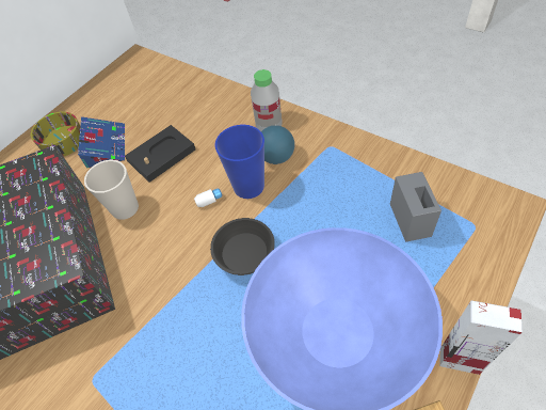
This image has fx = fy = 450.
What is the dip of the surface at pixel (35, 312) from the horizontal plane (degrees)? Approximately 90°.
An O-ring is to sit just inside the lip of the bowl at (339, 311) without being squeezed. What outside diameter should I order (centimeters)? Approximately 23.3 cm.
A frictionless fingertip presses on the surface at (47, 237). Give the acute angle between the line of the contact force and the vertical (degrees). Approximately 0°.
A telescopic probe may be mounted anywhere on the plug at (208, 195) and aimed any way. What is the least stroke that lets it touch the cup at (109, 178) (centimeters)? Approximately 9.7 cm.
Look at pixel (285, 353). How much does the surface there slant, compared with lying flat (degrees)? Approximately 40°.
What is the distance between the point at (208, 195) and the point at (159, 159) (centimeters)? Approximately 13.2 cm.
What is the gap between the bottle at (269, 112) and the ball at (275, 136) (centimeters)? Approximately 3.1 cm.
